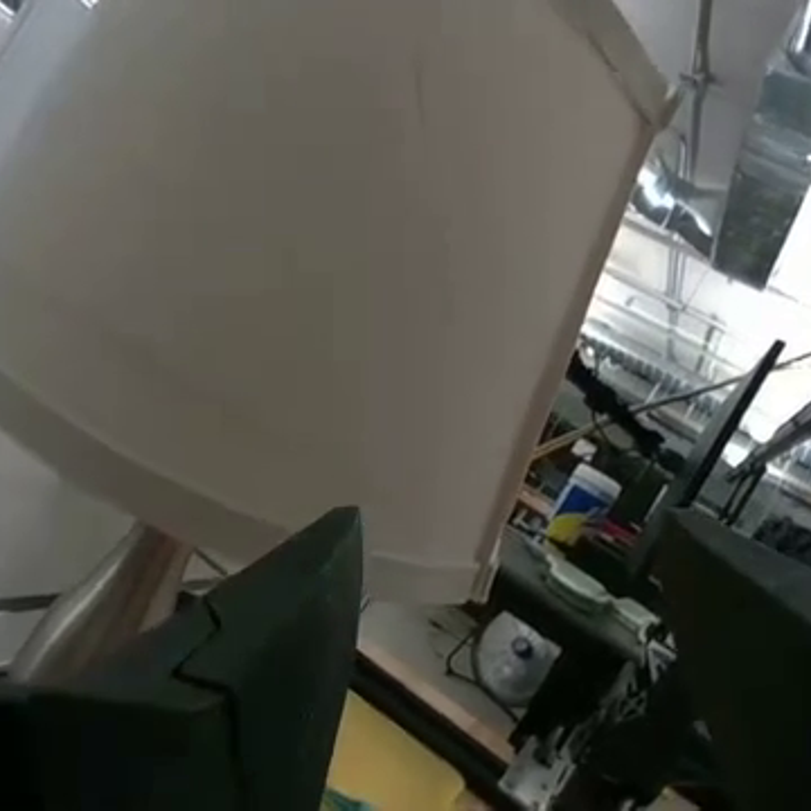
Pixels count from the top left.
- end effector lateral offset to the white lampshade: 6.5 centimeters left
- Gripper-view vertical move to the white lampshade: up
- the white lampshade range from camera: 20.3 centimeters
